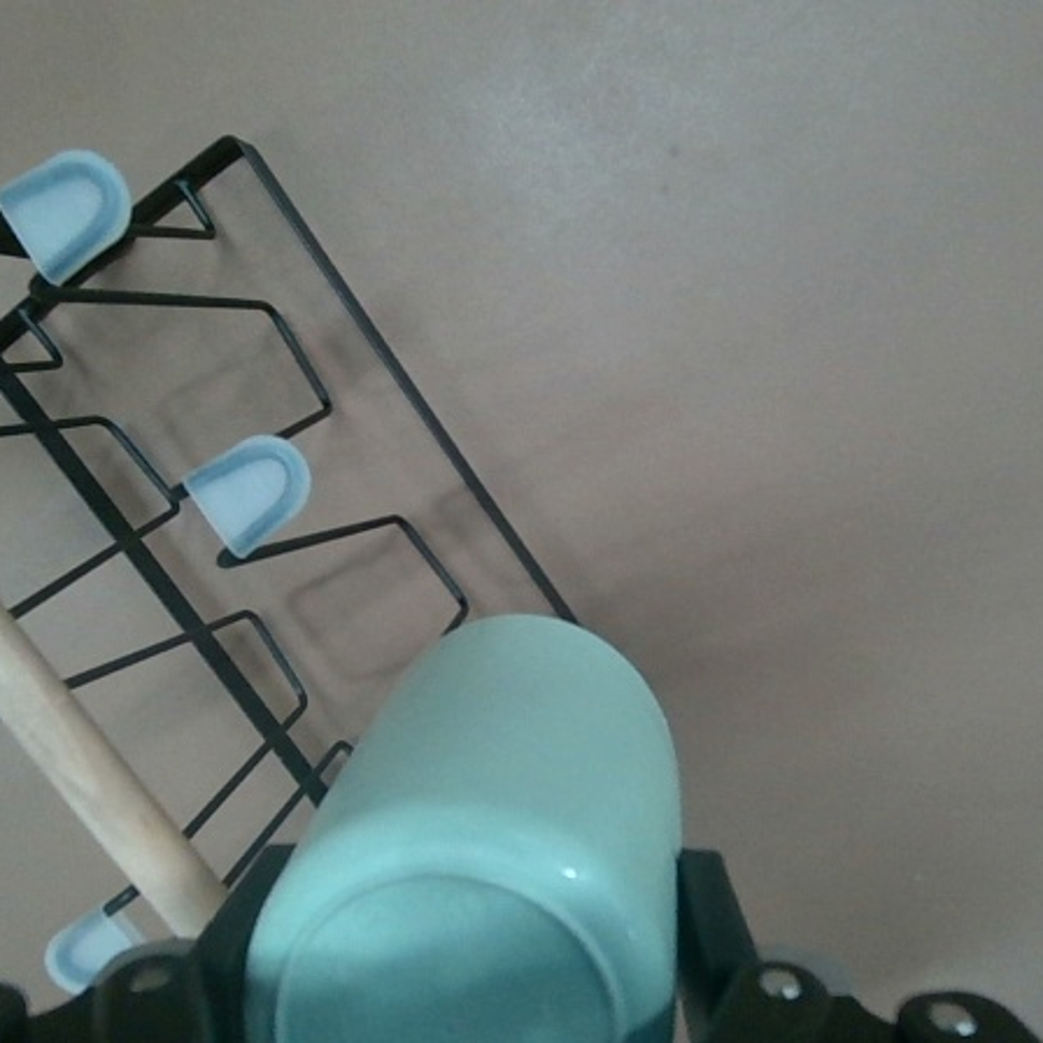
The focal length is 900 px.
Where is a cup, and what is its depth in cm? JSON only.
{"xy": [480, 888], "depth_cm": 11.3}
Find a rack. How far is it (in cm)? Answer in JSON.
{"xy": [224, 466], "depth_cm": 18.9}
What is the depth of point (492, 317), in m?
0.325
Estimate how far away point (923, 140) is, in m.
0.298
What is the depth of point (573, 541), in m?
0.342
